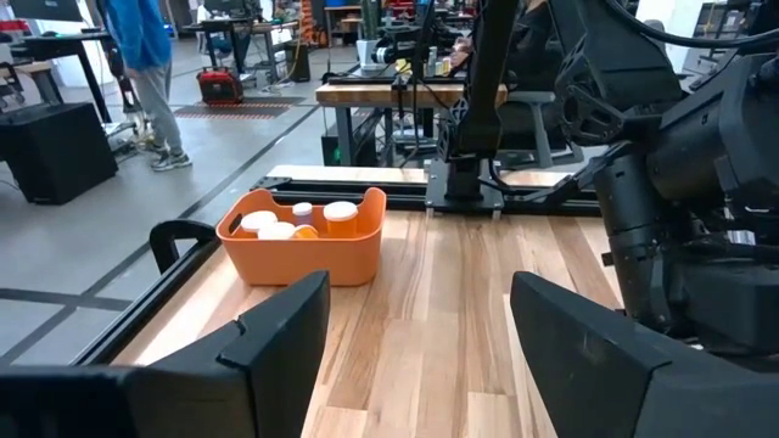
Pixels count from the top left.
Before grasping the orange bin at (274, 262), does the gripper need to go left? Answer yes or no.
Yes
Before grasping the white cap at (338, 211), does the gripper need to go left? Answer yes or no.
Yes
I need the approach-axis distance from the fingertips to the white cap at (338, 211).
40.2 cm
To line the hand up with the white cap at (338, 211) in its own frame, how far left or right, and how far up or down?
Left 8.2 cm and down 11.0 cm
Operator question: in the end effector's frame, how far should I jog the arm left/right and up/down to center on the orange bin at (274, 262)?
Left 15.1 cm and down 14.9 cm
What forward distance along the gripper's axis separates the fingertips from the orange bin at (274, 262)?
32.7 cm
